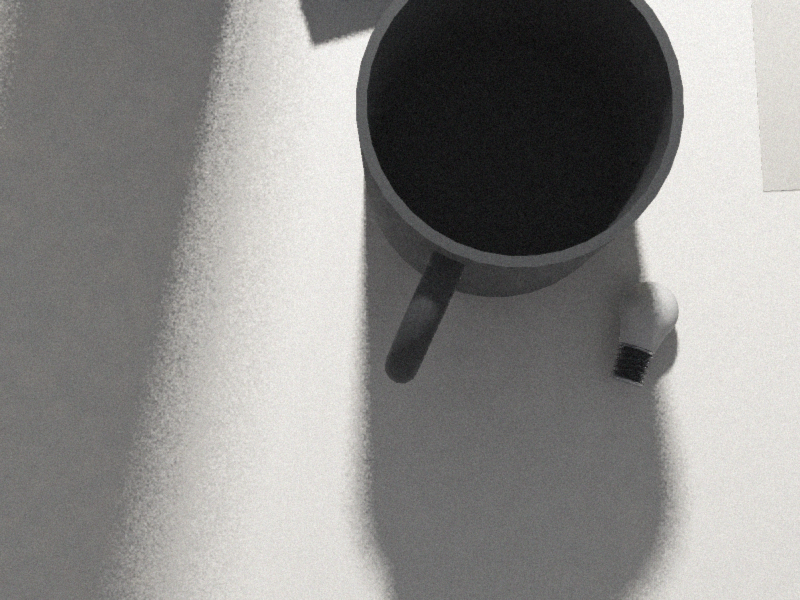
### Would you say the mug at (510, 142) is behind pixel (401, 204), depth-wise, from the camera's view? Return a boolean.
True

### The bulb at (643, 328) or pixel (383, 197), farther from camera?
The bulb at (643, 328).

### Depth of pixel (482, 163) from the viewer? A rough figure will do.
53 cm.

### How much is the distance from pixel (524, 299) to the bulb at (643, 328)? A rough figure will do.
4 cm.

